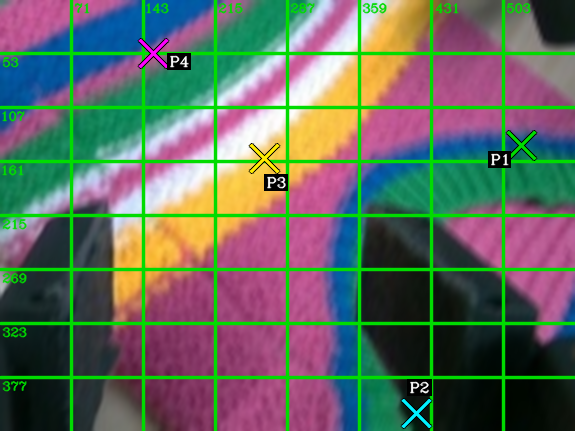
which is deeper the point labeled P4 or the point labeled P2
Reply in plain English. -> Ranking the point labeled P4 and the point labeled P2 by depth, the farther comes out as the point labeled P4.
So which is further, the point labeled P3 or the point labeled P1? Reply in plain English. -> Between the point labeled P3 and the point labeled P1, the one lying at greater depth is the point labeled P1.
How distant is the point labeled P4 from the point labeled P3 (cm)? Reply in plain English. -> The distance from the point labeled P3 to the point labeled P4 is 4.1 cm.
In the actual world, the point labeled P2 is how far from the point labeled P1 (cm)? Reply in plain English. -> The point labeled P2 and the point labeled P1 are 12.7 cm apart.
